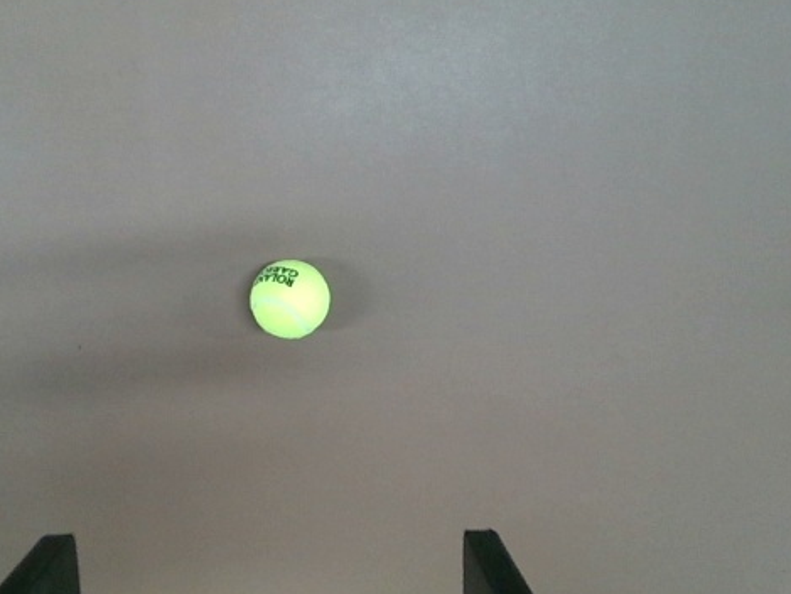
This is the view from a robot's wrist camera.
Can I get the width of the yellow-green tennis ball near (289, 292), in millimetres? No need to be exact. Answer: 67 millimeters
